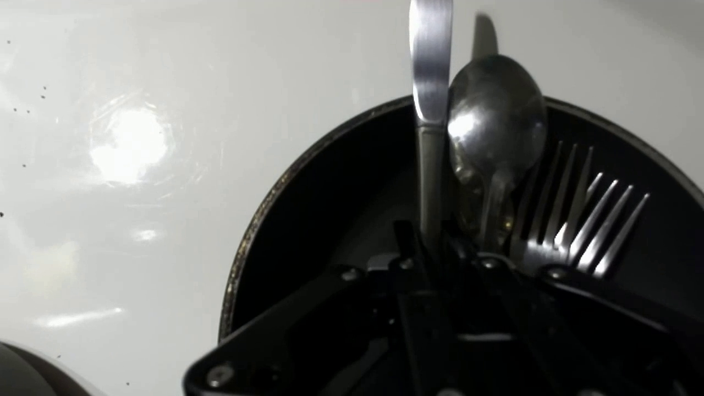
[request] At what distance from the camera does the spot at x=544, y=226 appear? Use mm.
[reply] I'd estimate 181 millimetres.
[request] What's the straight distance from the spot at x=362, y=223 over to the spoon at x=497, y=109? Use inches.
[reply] ~3.0 inches
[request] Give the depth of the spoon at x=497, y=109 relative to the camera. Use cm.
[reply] I'd say 16.3 centimetres.
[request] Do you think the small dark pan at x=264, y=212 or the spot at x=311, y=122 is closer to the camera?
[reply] I'd say the small dark pan at x=264, y=212.
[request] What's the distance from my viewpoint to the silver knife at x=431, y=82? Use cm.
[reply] Estimated at 15.8 centimetres.
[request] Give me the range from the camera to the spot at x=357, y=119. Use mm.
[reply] Close to 167 millimetres.
